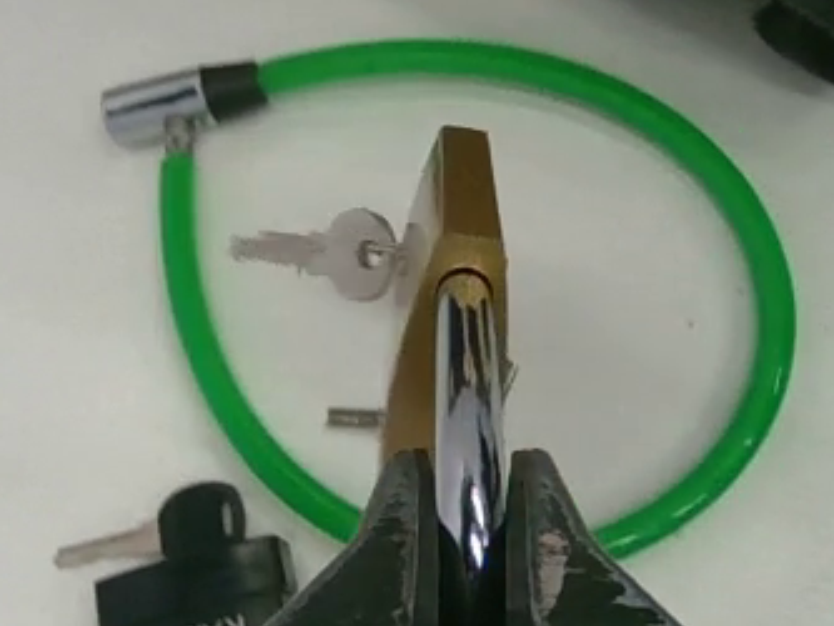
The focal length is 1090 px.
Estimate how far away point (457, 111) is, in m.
0.399
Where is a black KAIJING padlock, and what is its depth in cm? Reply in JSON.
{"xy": [179, 609], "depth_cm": 31.0}
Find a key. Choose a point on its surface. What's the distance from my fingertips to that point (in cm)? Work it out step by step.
Where the fingertips would meet: at (481, 473), depth ≈ 14.9 cm
Key: at (201, 519), depth ≈ 34.0 cm
Forward = object depth − fingertip depth = 34.0 − 14.9 = 19.1 cm
Right of the fingertips ≈ -9.0 cm
Down from the fingertips ≈ 3.9 cm
Straight-line distance = √(forward² + right² + down²) = √(19.1² + (-9.0)² + 3.9²) = 21.5 cm
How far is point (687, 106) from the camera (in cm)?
39.0
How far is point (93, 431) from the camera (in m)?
0.363
